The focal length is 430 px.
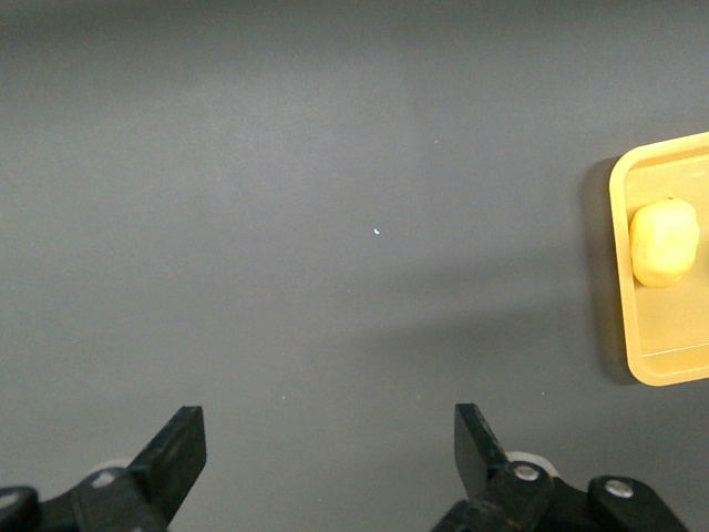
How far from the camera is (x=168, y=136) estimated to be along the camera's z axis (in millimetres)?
459

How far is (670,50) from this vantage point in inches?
17.15

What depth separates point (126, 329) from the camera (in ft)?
1.632

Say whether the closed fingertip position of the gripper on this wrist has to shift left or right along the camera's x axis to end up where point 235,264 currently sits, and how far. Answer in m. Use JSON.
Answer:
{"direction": "left", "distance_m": 0.127}

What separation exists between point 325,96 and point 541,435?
461 millimetres

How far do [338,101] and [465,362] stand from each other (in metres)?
0.323

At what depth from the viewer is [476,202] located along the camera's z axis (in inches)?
18.32

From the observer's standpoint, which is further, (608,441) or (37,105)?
(608,441)

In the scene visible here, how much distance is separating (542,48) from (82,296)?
572 millimetres

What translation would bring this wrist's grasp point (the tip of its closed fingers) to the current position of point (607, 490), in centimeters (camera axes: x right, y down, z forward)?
(6.7, -1.2, -6.7)

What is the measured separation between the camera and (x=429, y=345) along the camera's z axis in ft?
1.622

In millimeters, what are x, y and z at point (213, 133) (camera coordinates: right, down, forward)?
(-155, -147, 457)

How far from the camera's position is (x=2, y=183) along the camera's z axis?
0.470 metres

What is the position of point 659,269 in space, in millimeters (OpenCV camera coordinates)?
(303, -1, 427)

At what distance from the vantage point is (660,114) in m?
0.446

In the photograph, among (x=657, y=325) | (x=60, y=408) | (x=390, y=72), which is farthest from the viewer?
(x=60, y=408)

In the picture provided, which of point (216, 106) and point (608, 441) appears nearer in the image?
point (216, 106)

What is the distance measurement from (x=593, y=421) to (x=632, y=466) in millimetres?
78

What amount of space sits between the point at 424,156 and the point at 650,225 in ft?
0.778

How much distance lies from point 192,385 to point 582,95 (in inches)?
21.25

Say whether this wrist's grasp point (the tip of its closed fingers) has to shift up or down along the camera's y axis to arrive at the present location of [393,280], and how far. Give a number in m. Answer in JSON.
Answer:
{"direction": "up", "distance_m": 0.051}

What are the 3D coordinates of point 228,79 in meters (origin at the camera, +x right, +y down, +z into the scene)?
(-0.135, -0.201, 0.448)

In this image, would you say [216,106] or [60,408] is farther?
[60,408]

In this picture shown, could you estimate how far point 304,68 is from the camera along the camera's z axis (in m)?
0.444

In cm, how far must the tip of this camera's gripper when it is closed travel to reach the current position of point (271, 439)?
39.3

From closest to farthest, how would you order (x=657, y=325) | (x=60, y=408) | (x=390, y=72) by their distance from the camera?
(x=390, y=72), (x=657, y=325), (x=60, y=408)

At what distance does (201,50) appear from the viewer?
44.3 centimetres
